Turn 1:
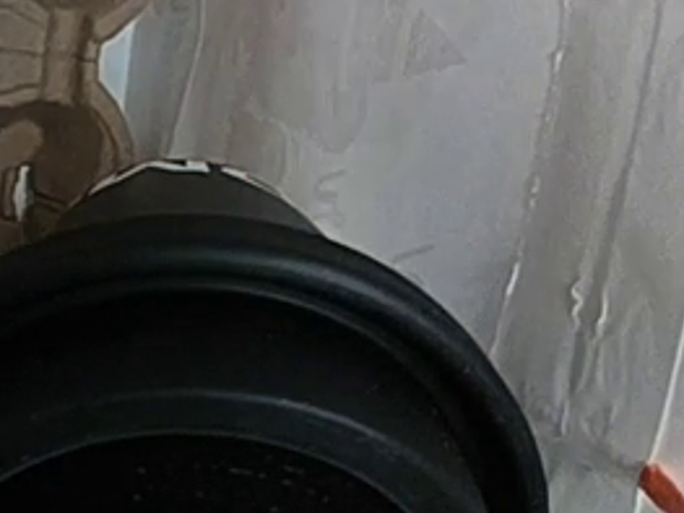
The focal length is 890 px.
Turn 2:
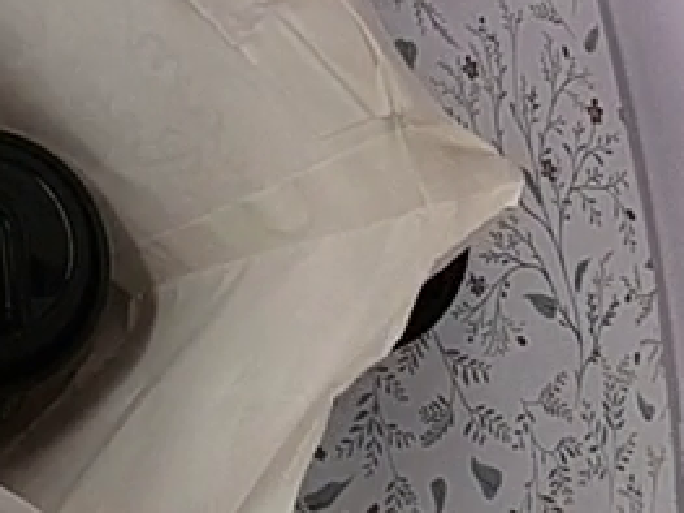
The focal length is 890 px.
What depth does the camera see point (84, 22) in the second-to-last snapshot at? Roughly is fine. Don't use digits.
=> two hundred sixty-nine millimetres
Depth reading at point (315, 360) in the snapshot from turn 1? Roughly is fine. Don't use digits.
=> eighty-five millimetres
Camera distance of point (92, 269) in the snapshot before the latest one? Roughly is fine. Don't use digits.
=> eighty-four millimetres
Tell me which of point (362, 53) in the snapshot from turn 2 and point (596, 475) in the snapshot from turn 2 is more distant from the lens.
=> point (596, 475) in the snapshot from turn 2
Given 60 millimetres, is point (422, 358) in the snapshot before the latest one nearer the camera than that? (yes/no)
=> no
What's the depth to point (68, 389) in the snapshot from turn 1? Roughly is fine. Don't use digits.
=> seventy-six millimetres
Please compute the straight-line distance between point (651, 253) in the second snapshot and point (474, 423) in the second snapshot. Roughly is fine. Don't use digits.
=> two hundred twenty millimetres
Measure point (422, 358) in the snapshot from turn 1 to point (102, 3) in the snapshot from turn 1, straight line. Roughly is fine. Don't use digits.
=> two hundred sixteen millimetres
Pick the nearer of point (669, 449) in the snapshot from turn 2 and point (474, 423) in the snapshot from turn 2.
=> point (474, 423) in the snapshot from turn 2
